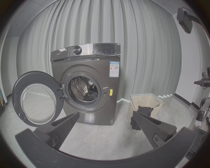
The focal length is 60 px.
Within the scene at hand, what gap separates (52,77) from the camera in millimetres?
356

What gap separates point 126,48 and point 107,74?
77.1 cm

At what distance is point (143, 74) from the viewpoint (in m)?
0.905

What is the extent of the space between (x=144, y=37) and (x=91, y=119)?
1488 mm

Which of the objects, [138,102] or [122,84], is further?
[122,84]

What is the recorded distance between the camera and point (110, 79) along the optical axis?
16.13 inches

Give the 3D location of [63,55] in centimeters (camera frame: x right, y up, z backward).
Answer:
(-32.6, 22.4, -35.0)

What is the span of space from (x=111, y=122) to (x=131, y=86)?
2.365 ft

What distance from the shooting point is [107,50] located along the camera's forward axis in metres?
0.339

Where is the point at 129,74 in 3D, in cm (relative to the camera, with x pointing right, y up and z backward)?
(44.7, 17.3, -96.8)

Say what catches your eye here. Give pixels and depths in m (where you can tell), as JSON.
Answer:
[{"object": "open door", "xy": [36, 98]}, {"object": "drum", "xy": [84, 88], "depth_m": 0.747}]

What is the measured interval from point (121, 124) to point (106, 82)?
61.2 cm

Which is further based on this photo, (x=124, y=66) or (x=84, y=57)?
(x=124, y=66)

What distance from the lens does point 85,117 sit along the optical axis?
0.559 meters

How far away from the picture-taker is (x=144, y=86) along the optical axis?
1025 mm

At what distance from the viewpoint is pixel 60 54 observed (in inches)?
13.78

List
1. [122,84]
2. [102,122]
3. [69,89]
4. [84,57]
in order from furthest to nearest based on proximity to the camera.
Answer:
[122,84], [102,122], [69,89], [84,57]

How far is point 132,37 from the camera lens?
0.734 meters
